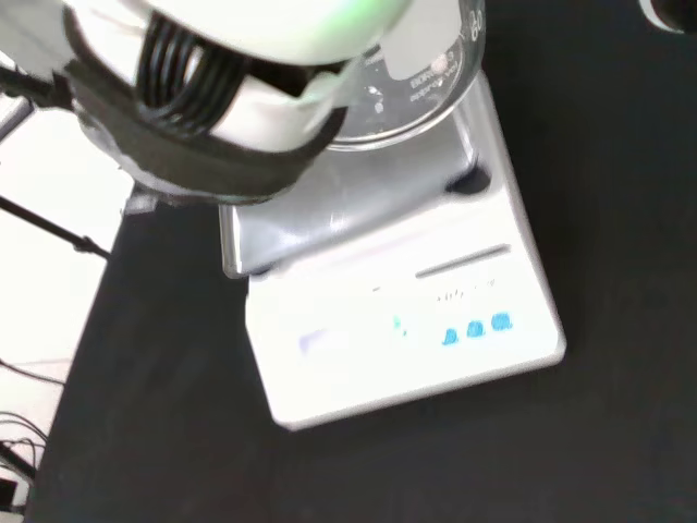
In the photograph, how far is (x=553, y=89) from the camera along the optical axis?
0.48 metres

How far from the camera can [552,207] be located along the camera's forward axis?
1.445 feet

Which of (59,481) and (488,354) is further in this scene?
(59,481)

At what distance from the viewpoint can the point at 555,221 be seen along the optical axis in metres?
0.43

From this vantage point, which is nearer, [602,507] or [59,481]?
[602,507]

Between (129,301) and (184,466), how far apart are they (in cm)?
17.7

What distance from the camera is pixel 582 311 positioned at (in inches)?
15.74

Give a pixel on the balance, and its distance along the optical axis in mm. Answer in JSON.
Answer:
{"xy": [391, 294], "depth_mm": 411}

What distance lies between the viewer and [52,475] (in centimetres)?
54.3

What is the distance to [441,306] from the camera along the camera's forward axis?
399 millimetres

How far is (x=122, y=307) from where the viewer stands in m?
0.60

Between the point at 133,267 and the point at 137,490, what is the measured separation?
0.681ft

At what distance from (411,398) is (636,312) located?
144mm

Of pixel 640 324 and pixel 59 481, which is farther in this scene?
pixel 59 481

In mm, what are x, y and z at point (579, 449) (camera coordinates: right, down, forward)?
(124, 102, 366)

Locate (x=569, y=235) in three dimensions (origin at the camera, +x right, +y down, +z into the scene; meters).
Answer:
(0.138, -0.017, 0.426)

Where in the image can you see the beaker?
(418,92)

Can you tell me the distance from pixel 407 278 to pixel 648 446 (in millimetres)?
159

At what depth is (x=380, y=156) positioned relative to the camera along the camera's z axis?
1.404ft
